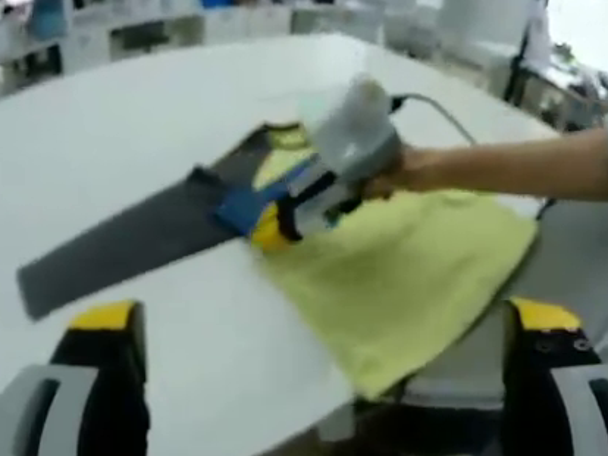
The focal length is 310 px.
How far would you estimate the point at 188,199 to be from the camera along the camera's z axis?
0.402 m

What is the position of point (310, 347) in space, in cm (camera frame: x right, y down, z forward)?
(0.5, 11.2, 27.7)

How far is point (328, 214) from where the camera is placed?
0.280 metres

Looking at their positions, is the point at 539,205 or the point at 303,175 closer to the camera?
the point at 303,175

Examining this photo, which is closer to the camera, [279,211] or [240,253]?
[279,211]

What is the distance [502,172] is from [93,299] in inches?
16.67

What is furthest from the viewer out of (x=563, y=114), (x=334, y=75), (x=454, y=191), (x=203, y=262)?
(x=563, y=114)

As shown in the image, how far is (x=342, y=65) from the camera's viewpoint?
2.952 feet

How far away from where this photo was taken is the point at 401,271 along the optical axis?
342 mm

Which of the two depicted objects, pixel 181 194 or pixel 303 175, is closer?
pixel 303 175

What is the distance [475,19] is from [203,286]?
5.107 meters

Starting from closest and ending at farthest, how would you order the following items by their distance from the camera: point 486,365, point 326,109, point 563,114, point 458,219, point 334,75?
point 326,109 < point 486,365 < point 458,219 < point 334,75 < point 563,114

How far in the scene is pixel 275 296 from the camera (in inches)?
12.39

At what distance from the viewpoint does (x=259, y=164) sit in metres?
0.469

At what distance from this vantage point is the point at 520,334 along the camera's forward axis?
0.082 m

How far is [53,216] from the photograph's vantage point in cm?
34.7

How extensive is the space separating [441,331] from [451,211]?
0.203m

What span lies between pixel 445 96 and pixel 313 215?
741 mm

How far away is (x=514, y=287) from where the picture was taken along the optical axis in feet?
1.077

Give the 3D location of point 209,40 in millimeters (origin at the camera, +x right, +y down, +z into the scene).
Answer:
(-784, -1448, 2080)

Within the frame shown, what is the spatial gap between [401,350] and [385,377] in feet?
0.114

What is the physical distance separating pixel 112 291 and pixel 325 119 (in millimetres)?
281

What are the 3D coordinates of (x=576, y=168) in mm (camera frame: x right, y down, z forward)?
(231, -38, 187)
